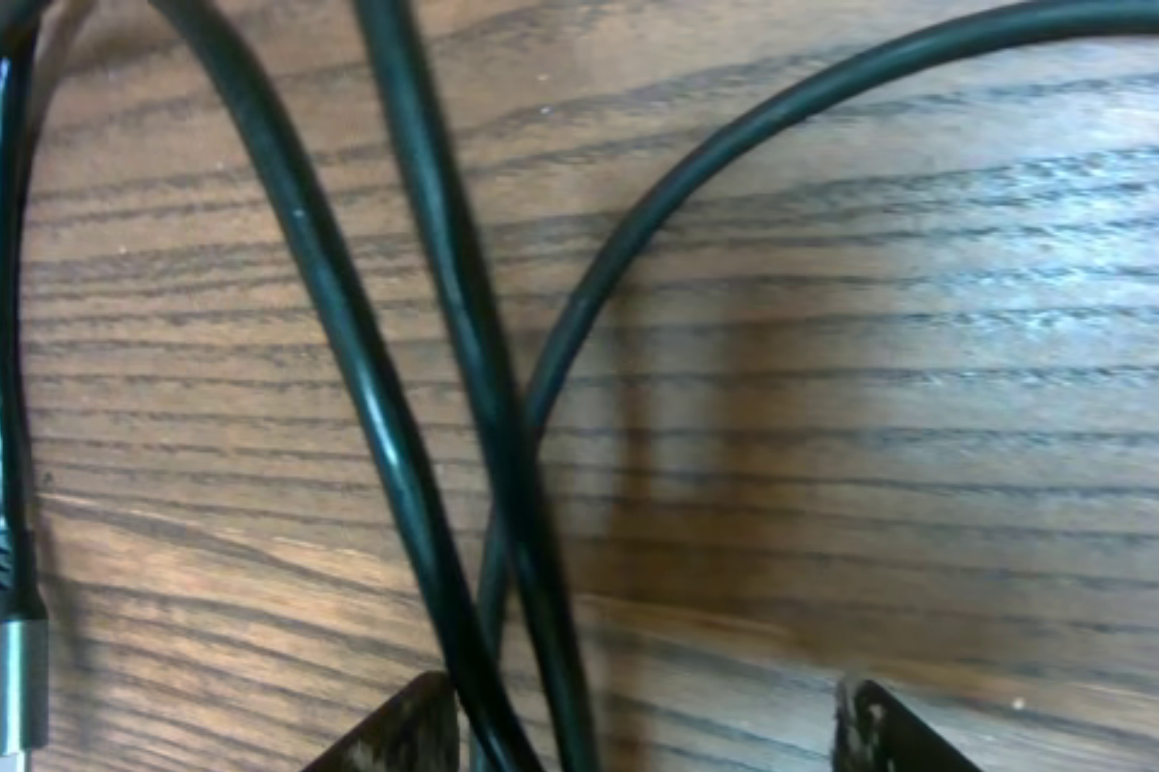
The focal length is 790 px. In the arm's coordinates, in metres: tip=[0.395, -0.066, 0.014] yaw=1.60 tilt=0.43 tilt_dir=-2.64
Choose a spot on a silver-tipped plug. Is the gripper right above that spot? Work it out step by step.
Silver-tipped plug: at (8, 642)
Going straight down, the gripper lands at: (674, 659)
Error right in the picture ≈ -0.108 m
Error up in the picture ≈ -0.003 m
Picture right, in the arm's axes = (cos(yaw), sin(yaw)) = (cos(1.60), sin(1.60)) = (-0.029, 1.000)
Picture up, in the arm's axes = (-sin(yaw), cos(yaw)) = (-1.000, -0.029)
Move = error right × picture right + error up × picture up = -0.108 × (-0.029, 1.000) + (-0.003) × (-1.000, -0.029) = (0.006, -0.108) m
New position = tip + move = (0.395, -0.066) + (0.006, -0.108) = (0.401, -0.174) m
Length of the move = √(0.006² + (-0.108)²) = 0.108 m
Lined up (within 0.02 m)? 0.108 ≥ 0.02, so no
